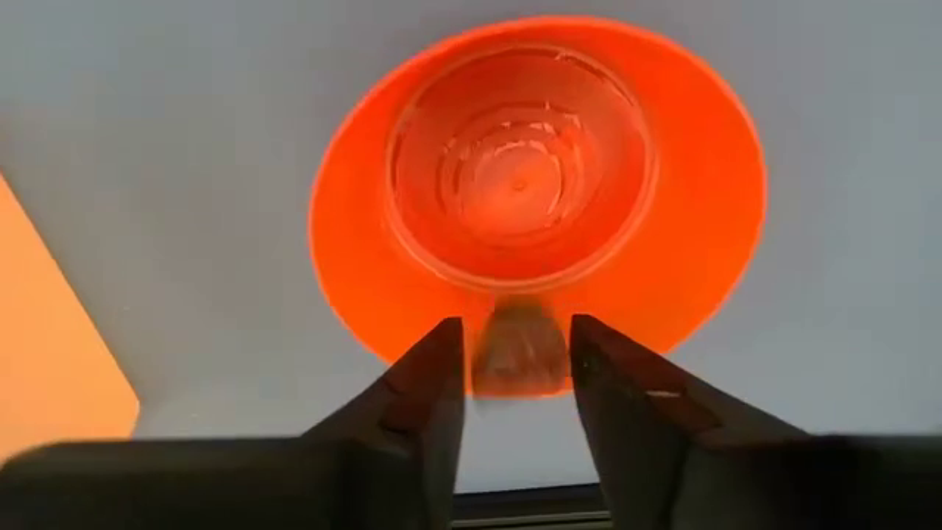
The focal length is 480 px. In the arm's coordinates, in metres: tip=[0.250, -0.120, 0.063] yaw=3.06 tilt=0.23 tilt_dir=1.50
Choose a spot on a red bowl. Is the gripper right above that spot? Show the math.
Red bowl: at (537, 192)
Spot straight below the gripper: (500, 207)
Offset right in the image ≈ 0.013 m
Offset up in the image ≈ 0.006 m
Image right, in the arm's axes = (cos(yaw), sin(yaw)) = (cos(3.06), sin(3.06)) = (-0.997, 0.082)
Image up, in the arm's axes = (-sin(yaw), cos(yaw)) = (-0.082, -0.997)
Move = offset right · image right + offset up · image up = 0.013 · (-0.997, 0.082) + 0.006 · (-0.082, -0.997) = (-0.013, -0.005) m
New position = tip + move = (0.250, -0.120) + (-0.013, -0.005) = (0.237, -0.125) m
Distance to move = √((-0.013)² + (-0.005)²) = 0.014 m
Lined up (within 0.02 m)? 0.014 < 0.02, so yes
